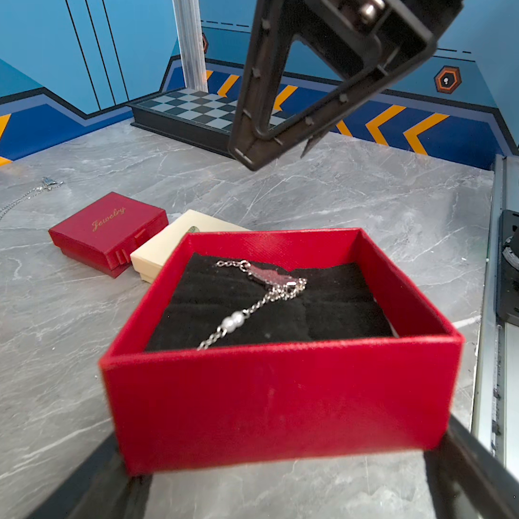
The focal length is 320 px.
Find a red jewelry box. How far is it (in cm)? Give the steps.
Pixel: (308, 392)
Edges: (100, 359), (454, 328)
Size in pixels = sqrt((454 - 100)^2 + (359 - 328)^2) = 355 px
True size: about 7.3 cm
Depth = focal length * true size / size in pixels = 320 * 7.3 / 355 = 6.6 cm
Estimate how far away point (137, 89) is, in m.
0.736
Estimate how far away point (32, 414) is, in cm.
23.6
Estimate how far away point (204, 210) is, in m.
0.438
